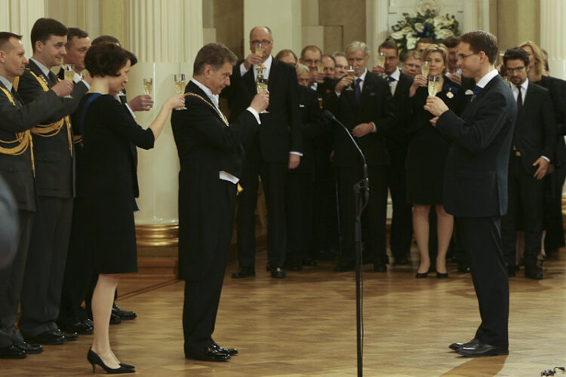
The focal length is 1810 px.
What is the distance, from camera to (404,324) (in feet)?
38.3

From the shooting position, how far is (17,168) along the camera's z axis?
33.0 feet

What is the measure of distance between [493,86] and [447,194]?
68 centimetres

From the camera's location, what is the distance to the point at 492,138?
9908 mm

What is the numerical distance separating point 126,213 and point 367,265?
8.08m

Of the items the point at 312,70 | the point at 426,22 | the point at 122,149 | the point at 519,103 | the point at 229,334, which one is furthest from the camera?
the point at 426,22

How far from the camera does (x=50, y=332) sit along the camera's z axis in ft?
35.4

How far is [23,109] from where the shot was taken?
9961 mm

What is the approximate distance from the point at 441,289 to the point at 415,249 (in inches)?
200

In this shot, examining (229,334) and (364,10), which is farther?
(364,10)

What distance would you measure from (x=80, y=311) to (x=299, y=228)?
16.6 ft

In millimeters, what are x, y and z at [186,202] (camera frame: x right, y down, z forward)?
(-529, 76, 9886)

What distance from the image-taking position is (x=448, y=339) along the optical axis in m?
10.8

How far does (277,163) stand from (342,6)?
30.6ft

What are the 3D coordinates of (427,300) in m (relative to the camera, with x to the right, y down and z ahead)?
(1.07, 0.83, 13.38)

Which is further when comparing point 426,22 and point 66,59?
point 426,22

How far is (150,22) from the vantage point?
52.0 feet

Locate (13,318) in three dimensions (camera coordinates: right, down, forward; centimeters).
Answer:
(-152, 74, 1025)

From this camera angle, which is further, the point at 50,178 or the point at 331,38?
the point at 331,38

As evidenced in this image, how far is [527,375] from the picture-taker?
904cm

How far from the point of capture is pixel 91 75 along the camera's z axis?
951 cm

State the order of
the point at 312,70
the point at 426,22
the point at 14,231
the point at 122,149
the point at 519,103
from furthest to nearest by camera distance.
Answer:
the point at 426,22 > the point at 312,70 > the point at 519,103 > the point at 122,149 > the point at 14,231

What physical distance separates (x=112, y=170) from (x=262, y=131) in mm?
6501
